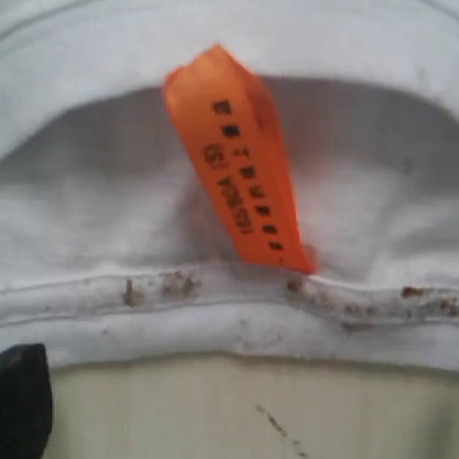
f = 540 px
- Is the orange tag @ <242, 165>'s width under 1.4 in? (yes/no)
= yes
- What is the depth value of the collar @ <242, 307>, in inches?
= 5.0
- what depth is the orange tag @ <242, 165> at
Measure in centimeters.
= 10.1
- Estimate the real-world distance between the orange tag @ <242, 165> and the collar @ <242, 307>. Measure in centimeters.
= 4.0
